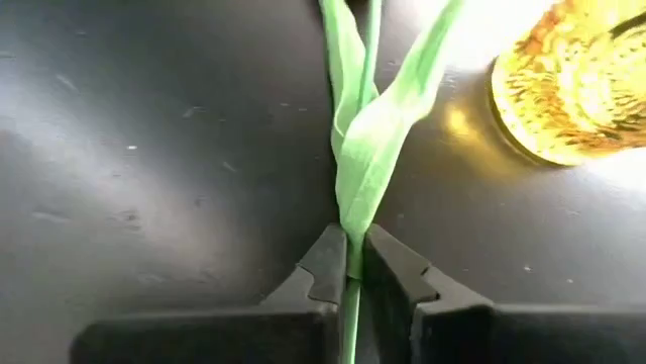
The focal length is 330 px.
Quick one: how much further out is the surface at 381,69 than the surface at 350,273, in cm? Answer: Approximately 2.3cm
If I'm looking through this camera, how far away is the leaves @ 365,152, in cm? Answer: Approximately 10.7cm
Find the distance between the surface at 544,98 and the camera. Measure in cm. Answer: Approximately 11.3cm
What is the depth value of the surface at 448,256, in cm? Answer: Approximately 11.8cm
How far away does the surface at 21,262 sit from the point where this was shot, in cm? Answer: Approximately 9.5cm
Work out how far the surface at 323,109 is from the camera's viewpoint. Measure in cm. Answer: Approximately 12.1cm
